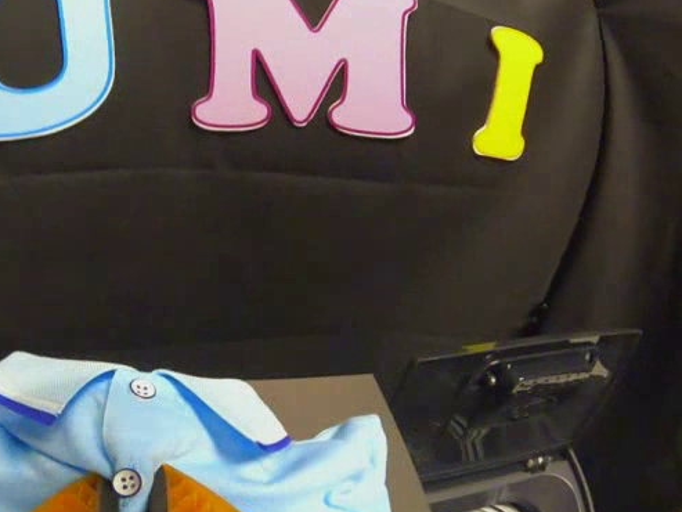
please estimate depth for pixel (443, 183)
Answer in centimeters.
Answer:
about 77.5 centimeters
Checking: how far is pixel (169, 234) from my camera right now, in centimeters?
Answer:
about 60.7 centimeters
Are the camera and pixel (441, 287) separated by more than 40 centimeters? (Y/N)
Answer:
Y
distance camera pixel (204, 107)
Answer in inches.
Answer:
about 21.5 inches
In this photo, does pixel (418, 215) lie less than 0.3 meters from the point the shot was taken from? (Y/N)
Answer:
N
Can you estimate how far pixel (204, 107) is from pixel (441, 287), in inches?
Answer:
about 23.2 inches
